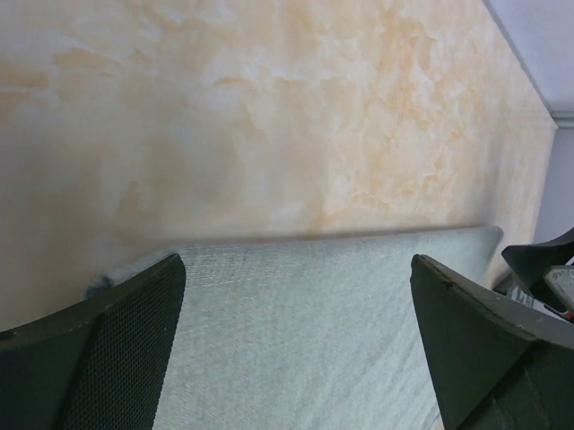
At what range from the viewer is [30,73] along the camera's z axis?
0.109 meters

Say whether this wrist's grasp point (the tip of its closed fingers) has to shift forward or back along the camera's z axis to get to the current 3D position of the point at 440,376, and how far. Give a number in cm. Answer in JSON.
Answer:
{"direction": "back", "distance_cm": 3.4}

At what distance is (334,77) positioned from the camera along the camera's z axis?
0.684 ft

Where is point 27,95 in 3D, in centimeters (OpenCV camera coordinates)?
(-7.2, -3.3, 10.9)

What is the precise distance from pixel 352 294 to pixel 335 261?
3.5 cm

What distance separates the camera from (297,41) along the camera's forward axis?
0.183 m

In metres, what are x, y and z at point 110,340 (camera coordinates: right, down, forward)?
(-0.041, 0.029, 0.091)

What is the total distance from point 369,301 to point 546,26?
388mm

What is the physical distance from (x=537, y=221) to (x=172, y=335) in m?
0.901

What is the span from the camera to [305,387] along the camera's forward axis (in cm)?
24.0

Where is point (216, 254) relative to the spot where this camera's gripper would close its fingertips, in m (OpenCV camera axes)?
(-0.035, -0.002, 0.020)

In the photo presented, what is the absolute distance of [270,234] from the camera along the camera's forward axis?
0.193 metres

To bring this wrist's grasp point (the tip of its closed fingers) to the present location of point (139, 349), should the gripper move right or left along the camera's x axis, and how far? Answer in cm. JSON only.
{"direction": "left", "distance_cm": 4.5}

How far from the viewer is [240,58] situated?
16.0 centimetres

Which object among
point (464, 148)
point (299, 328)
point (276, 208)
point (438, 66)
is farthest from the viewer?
point (464, 148)

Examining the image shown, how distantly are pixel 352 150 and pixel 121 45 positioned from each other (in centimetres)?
14.4

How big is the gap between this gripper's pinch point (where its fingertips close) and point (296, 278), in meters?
0.066

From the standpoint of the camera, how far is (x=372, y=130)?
246 mm

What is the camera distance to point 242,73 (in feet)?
0.534

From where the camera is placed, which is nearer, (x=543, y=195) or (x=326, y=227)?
(x=326, y=227)

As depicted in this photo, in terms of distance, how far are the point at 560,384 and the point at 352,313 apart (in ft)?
0.684

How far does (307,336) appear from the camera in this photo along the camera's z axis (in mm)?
232

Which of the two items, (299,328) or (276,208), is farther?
(299,328)

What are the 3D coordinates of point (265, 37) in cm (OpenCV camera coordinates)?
(-0.9, -7.7, 16.8)

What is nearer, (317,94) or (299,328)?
(317,94)

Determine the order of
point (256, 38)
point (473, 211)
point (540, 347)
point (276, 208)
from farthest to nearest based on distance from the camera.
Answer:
point (473, 211) > point (276, 208) > point (256, 38) > point (540, 347)

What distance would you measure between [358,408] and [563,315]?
0.845ft
